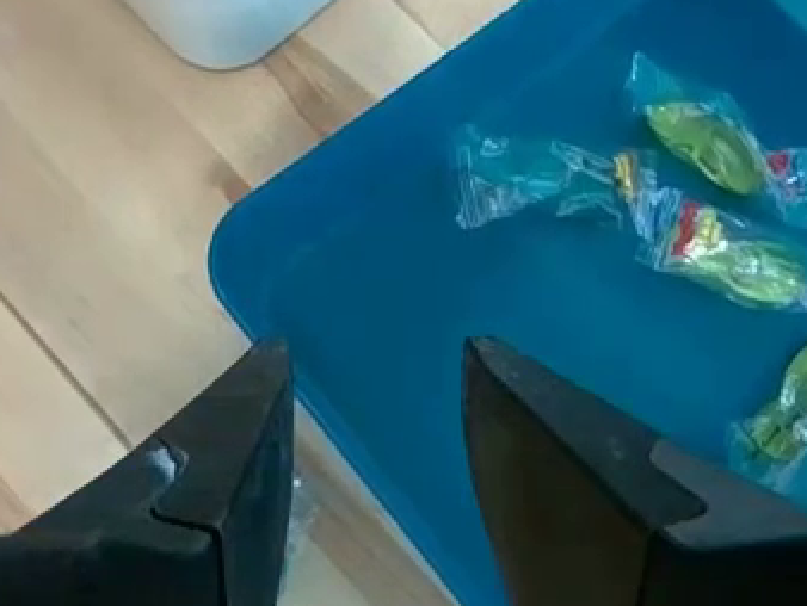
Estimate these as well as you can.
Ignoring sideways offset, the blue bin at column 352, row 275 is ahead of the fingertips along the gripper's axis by 0.15 m.
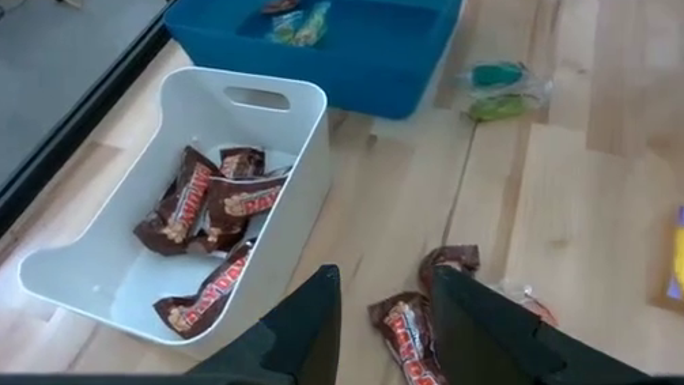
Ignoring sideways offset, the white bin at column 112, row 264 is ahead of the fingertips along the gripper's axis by 0.19 m.
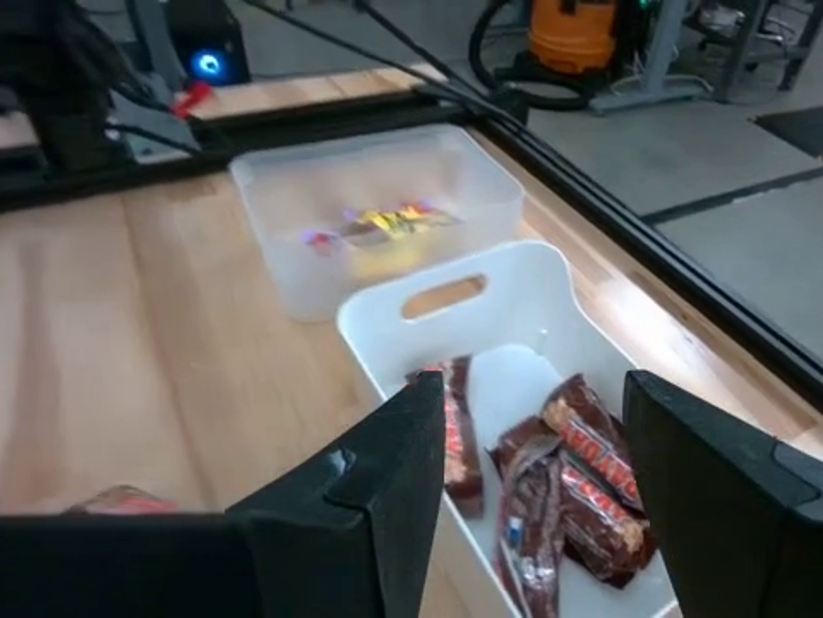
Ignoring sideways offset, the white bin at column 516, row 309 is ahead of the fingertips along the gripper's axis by 0.24 m.
